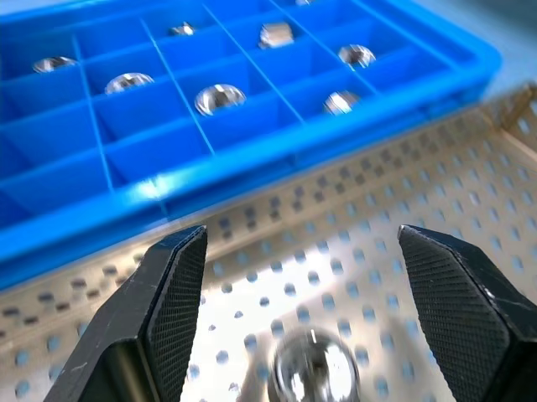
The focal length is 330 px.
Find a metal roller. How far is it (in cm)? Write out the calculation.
Location: (312, 365)
Endpoints: (273, 365), (355, 365)
Apparent size = 355 − 273 = 82 px
True size ≈ 3.3 cm
Depth = focal length × true size / apparent size = 330 × 3.3 / 82 = 13.3 cm
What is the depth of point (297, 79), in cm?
25.5
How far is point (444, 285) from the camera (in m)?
0.078
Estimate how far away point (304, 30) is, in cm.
25.5
